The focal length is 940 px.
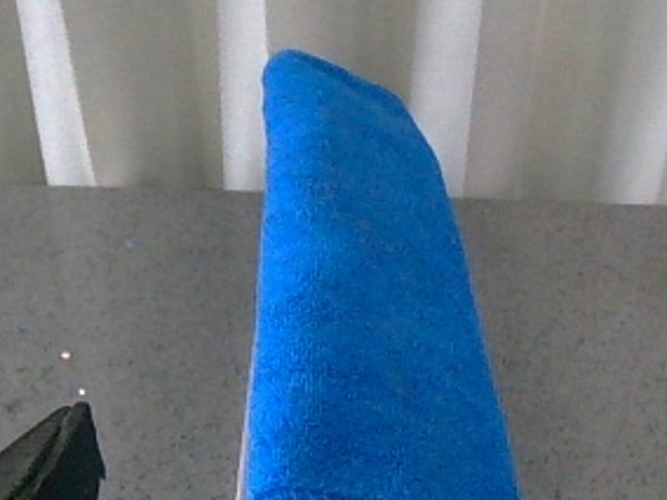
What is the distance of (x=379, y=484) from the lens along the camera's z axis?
27.6cm

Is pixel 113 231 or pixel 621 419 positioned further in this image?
pixel 113 231

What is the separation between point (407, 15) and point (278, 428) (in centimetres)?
45.3

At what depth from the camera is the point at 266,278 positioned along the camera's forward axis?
36.1 centimetres

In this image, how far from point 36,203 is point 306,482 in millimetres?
509

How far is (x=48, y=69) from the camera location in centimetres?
67.6

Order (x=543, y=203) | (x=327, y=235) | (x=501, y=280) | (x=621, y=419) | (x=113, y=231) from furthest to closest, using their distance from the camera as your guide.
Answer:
1. (x=543, y=203)
2. (x=113, y=231)
3. (x=501, y=280)
4. (x=621, y=419)
5. (x=327, y=235)

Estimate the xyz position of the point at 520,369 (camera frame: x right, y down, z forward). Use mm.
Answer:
(111, 71, 552)

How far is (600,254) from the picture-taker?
66.6 cm

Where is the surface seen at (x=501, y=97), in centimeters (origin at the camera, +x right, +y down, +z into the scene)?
(12.6, -11.4, 69.5)

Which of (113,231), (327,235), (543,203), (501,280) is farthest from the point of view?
(543,203)

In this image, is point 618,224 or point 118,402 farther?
point 618,224

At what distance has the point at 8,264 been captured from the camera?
0.644m

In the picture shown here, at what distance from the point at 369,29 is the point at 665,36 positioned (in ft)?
0.703

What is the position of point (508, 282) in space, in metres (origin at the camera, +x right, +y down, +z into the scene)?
(0.119, 0.022, 0.633)

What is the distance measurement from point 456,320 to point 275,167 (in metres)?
0.116

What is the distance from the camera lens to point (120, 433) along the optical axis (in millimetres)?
501

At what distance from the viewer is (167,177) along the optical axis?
77.2 centimetres

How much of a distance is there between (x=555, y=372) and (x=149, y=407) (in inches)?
9.23

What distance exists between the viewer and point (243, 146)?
2.383 feet

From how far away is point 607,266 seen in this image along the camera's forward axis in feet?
2.144

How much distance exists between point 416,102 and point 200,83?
0.165 m

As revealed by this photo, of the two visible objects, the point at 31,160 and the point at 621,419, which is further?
the point at 31,160
